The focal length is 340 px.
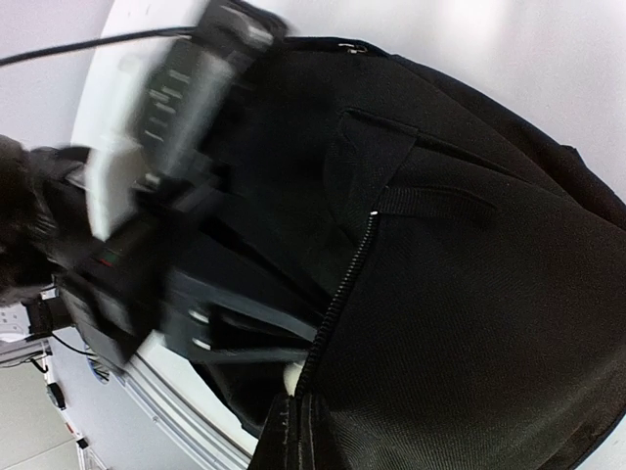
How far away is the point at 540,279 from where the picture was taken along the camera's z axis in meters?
0.111

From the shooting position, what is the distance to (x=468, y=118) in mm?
143

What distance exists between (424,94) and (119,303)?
6.26 inches

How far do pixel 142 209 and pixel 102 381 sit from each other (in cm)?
61.1

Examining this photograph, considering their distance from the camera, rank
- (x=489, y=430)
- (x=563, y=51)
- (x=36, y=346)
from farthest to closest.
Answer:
(x=36, y=346)
(x=563, y=51)
(x=489, y=430)

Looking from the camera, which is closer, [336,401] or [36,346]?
[336,401]

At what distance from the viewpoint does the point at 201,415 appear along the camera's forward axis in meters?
0.415

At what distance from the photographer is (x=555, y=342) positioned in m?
0.102

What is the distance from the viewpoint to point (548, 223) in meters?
0.116

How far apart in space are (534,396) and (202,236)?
5.60 inches

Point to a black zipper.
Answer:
(346,285)

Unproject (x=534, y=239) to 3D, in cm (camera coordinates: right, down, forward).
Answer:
(9.2, 0.1, 11.5)

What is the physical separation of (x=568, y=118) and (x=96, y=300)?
31.8 centimetres

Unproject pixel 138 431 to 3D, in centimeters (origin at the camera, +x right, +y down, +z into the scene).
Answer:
(-30.7, 35.8, 49.5)

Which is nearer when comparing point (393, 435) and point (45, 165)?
point (393, 435)

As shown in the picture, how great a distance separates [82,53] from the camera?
49.1 centimetres

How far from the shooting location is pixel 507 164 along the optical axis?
13.3 centimetres

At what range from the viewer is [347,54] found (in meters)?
0.167
